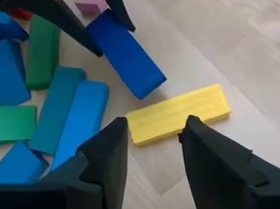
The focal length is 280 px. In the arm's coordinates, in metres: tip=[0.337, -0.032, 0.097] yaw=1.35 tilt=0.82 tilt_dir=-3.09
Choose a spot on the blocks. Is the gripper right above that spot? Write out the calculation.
Blocks: pixel (61, 108)
Going straight down, the gripper lands at: (188, 160)
Error right in the image: about -0.094 m
Error up in the image: about 0.041 m
Image right, in the arm's axes = (cos(yaw), sin(yaw)) = (cos(1.35), sin(1.35)) = (0.219, 0.976)
Image up, in the arm's axes = (-sin(yaw), cos(yaw)) = (-0.976, 0.219)
Move = error right * image right + error up * image up = -0.094 * (0.219, 0.976) + 0.041 * (-0.976, 0.219) = (-0.061, -0.083) m
Goal = tip + move = (0.337, -0.032) + (-0.061, -0.083) = (0.276, -0.115) m
Distance to move = sqrt((-0.061)^2 + (-0.083)^2) = 0.103 m
Lined up (within 0.02 m)? 0.103 >= 0.02, so no
